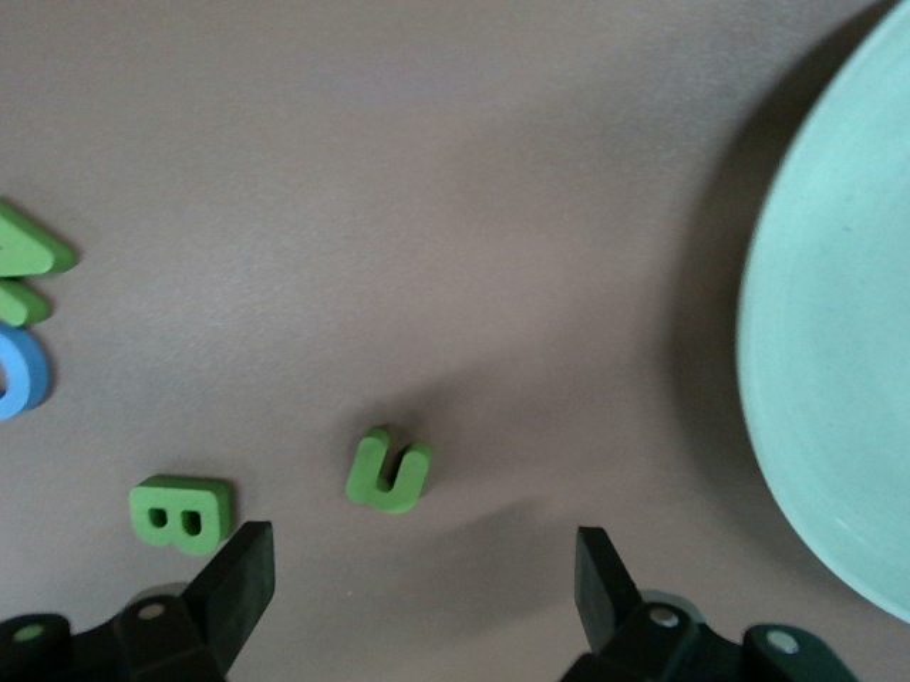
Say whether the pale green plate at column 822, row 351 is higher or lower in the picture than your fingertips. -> Higher
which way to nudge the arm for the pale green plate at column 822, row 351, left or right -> Right
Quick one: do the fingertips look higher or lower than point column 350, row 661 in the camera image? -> Higher
